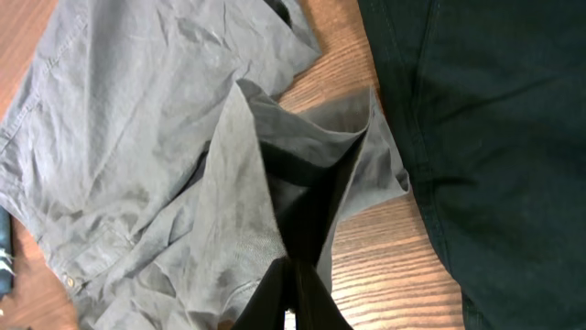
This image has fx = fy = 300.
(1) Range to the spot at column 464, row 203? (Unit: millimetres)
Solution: 198 mm
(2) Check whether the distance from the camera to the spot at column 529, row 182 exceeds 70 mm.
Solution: Yes
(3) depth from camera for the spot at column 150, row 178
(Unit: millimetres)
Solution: 327 mm
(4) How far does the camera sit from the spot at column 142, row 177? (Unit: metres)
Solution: 0.33 m
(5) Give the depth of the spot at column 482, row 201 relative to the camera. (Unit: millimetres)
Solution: 194 mm
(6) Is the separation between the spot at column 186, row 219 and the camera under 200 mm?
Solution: No
